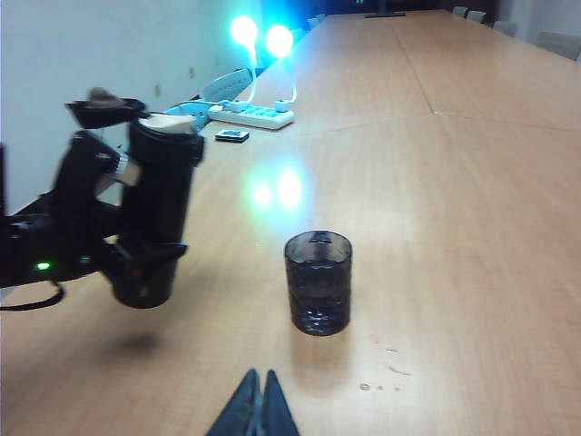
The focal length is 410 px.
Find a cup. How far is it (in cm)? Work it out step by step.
Location: (318, 282)
Endpoints: (318, 231), (318, 336)
Apparent span = 336 - 231 = 105 px
Actual span ≈ 12.2 cm
Depth = focal length * actual span / apparent span = 410 * 12.2 / 105 = 47.6 cm
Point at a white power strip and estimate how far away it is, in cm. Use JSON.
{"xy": [251, 114], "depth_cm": 124.5}
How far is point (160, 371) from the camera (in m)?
0.443
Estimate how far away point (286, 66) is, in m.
2.166
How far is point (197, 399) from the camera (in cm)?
40.9
